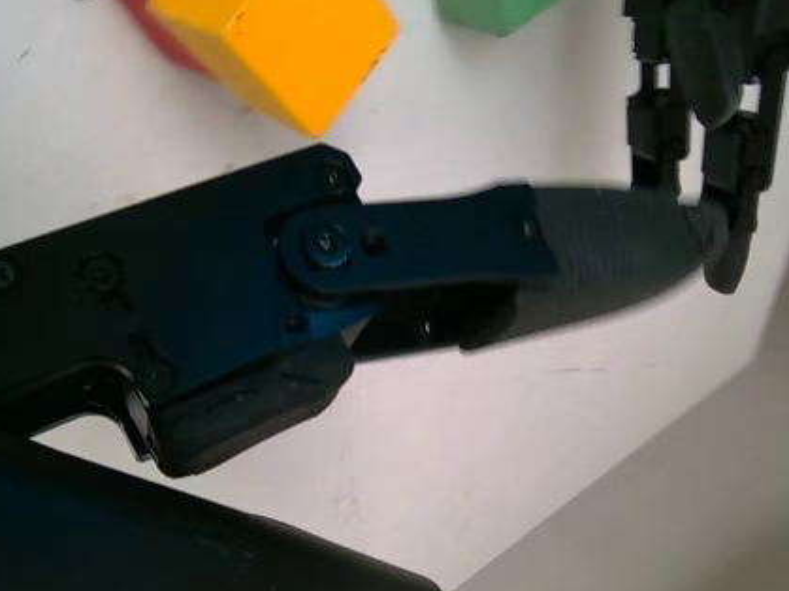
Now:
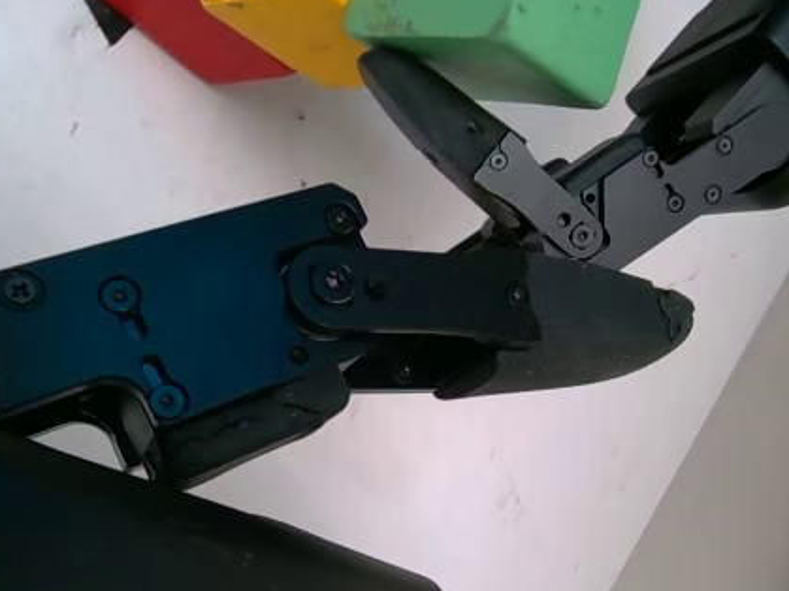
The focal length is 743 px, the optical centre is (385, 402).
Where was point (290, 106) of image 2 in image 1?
[240, 98]
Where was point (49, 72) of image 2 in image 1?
[18, 2]
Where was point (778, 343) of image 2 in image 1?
[686, 454]
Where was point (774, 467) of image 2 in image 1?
[635, 561]
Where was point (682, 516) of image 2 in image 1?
[537, 574]
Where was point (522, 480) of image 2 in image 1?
[370, 486]
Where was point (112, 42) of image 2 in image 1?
out of view
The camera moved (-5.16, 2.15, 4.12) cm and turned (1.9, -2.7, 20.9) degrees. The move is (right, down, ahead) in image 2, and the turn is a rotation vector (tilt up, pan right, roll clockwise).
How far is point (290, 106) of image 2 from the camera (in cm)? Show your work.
Match in image 1: (240, 98)
Lens distortion: small
Without the rotation = (240, 98) rotated by (-1.9, 2.7, -20.9) degrees = (185, 193)
Shift in x = 185 − 290 = -105 px
Pixels from centre = 185 − 385 = -200 px
Depth = (focal length × move right − pixels from centre × move ahead) / shift = (743 × (-5.16) − (-200) × 4.12) / (-105) = (-3833.88 − (-824)) / (-105) = -3009.88 / (-105) = 28.7 cm
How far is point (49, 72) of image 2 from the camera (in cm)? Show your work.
Match in image 1: (18, 2)
Lens distortion: small
Without the rotation = (18, 2) rotated by (-1.9, 2.7, -20.9) degrees = (-44, 186)
Shift in y = 186 − 72 = 114 px
Pixels from centre = 186 − 402 = -216 px
Depth = (focal length × move down − pixels from centre × move ahead) / shift = (743 × 2.15 − (-216) × 4.12) / 114 = (1597.45 − (-889.92)) / 114 = 2487.37 / 114 = 21.8 cm
